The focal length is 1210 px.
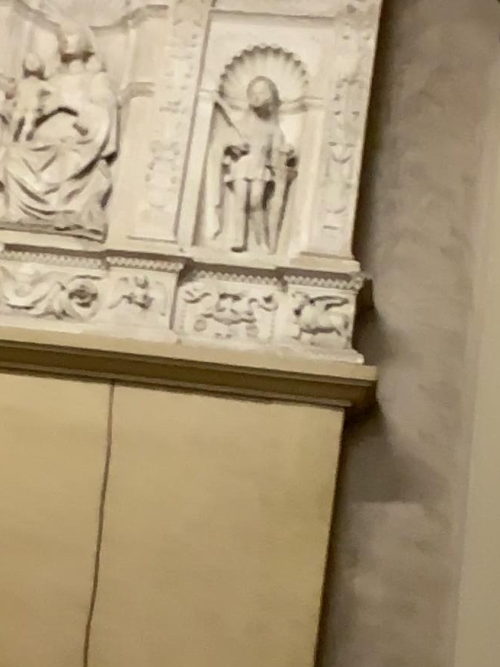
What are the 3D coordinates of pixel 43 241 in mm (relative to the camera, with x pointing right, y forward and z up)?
(-675, 3916, 299)

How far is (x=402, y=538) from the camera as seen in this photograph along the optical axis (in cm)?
376

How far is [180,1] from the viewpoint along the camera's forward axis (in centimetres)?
420

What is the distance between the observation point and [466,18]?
14.0 ft

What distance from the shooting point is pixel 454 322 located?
3963mm

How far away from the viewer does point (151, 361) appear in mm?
3703

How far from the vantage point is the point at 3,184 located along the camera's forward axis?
4.01 m

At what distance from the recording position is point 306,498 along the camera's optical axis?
3574 mm

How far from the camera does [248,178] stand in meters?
4.00

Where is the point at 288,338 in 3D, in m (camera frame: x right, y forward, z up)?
(0.12, 3.76, -0.02)

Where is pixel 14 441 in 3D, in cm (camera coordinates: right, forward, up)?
(-73, 370, -34)

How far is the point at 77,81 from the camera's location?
13.6 ft
